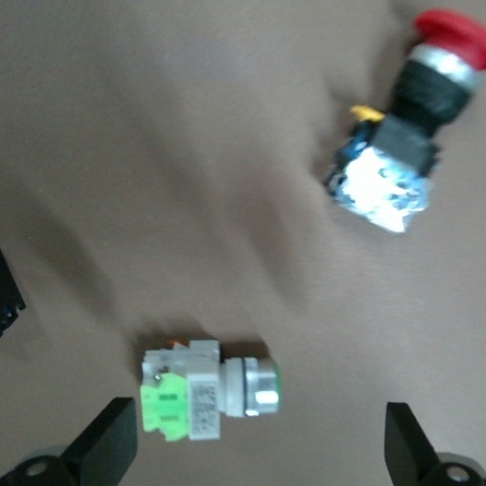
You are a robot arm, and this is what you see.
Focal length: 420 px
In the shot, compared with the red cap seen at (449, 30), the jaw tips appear lower.
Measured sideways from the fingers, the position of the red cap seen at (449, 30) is 0.07 meters right.
